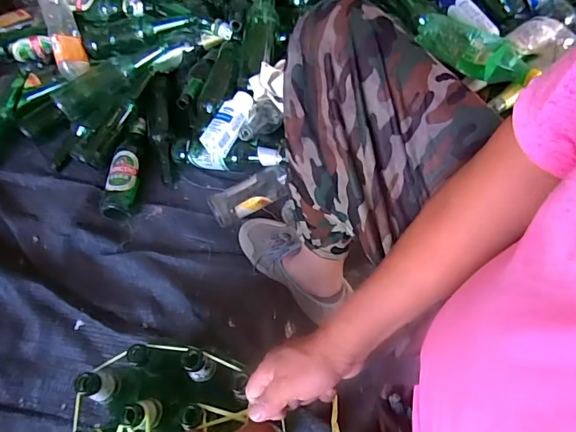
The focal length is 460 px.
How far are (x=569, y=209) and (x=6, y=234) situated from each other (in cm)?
98.3

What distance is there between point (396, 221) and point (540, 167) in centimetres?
15.8

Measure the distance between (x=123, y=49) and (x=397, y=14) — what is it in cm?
59.5

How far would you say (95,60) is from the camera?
1.036 m

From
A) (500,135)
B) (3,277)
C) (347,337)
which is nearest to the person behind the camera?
(500,135)

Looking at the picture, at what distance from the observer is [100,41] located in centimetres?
103.0

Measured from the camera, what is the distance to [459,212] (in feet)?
1.256

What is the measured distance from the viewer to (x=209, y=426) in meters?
0.538

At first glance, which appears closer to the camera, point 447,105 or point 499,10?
point 447,105

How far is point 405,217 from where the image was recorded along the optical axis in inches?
18.53

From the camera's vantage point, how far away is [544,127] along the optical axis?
1.075 feet

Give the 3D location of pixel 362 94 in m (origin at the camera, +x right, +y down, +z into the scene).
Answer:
(0.074, -0.121, 0.454)

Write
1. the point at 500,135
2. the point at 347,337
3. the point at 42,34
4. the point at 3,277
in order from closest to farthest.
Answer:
the point at 500,135
the point at 347,337
the point at 3,277
the point at 42,34

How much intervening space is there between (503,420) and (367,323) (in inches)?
7.24

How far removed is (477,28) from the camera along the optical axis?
829 millimetres

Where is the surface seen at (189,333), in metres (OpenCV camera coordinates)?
(-0.178, 0.212, 0.829)

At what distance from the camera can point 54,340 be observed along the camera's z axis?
831 millimetres

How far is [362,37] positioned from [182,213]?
24.13 inches

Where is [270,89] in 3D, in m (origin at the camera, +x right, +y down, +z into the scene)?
(-0.035, -0.249, 0.905)

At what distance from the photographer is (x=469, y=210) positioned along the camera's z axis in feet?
1.239

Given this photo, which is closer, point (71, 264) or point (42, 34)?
point (71, 264)

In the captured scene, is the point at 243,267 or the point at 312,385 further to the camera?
the point at 243,267

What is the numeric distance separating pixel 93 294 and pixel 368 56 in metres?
0.689
